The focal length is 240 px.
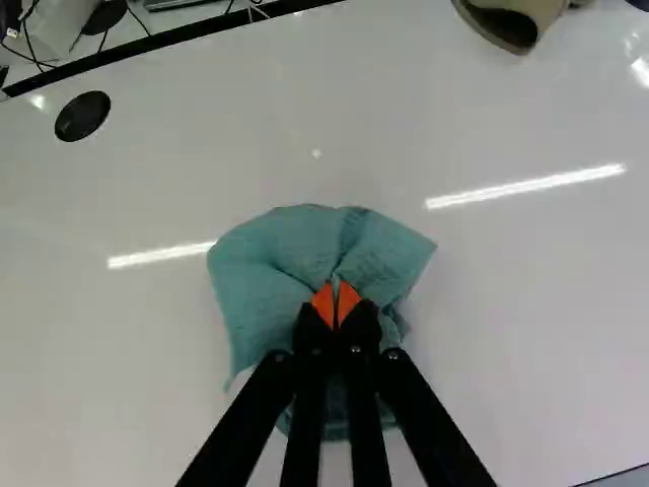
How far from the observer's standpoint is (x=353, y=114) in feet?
0.90

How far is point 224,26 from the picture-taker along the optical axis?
1.134 ft

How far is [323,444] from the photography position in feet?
0.61

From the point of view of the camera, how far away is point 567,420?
0.17 meters

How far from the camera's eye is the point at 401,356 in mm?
122

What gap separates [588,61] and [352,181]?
1.025ft

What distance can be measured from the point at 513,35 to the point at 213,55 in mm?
385

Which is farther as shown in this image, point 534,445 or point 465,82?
point 465,82

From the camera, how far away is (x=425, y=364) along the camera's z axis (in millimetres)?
195

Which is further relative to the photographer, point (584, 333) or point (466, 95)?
point (466, 95)

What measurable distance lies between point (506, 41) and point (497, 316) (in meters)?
0.33

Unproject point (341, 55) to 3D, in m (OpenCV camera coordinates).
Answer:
(0.011, -0.250, 0.304)

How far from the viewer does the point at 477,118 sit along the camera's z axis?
25.7cm

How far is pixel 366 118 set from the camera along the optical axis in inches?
10.71

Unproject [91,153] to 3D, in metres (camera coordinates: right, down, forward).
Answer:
(-0.302, -0.124, 0.297)

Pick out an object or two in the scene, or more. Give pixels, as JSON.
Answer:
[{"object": "towel", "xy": [266, 271]}]

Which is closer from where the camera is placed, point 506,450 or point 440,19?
point 506,450

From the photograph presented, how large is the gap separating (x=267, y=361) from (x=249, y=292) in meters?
0.07
